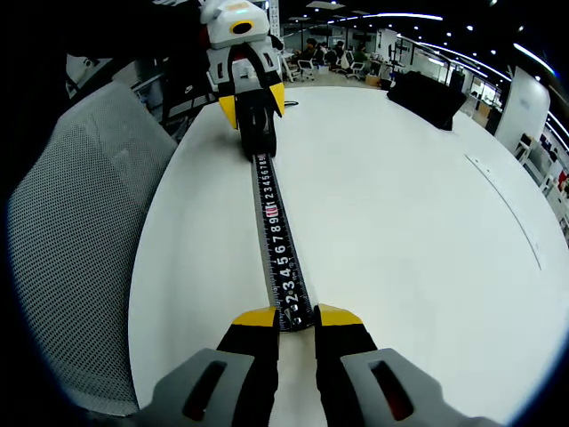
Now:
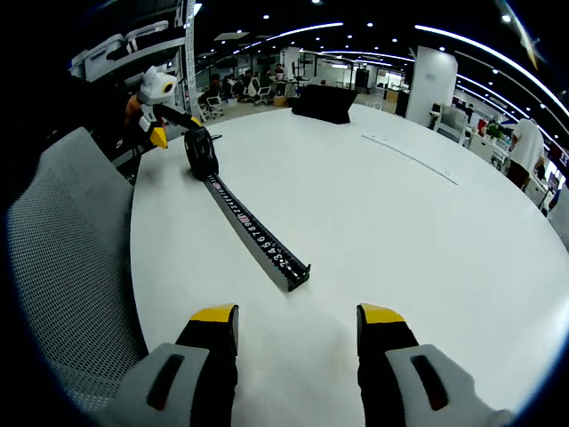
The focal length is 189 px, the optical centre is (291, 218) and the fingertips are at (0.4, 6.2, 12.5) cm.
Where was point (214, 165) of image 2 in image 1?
[270, 143]
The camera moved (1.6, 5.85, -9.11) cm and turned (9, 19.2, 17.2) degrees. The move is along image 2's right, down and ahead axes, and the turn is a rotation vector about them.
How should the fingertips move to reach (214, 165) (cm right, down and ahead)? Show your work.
Match in image 1: (270, 143)
Lens distortion: too large to triangulate
Estimated depth ≈ 29.9 cm
Right of the camera ≈ -13.4 cm
Down from the camera ≈ -9.1 cm
Offset = (right, down, depth) - fingertips = (-13.4, -9.1, 29.9) - (0.4, 6.2, 12.5) = (-13.8, -15.3, 17.4) cm
Would closing now pinch that exact spot? no
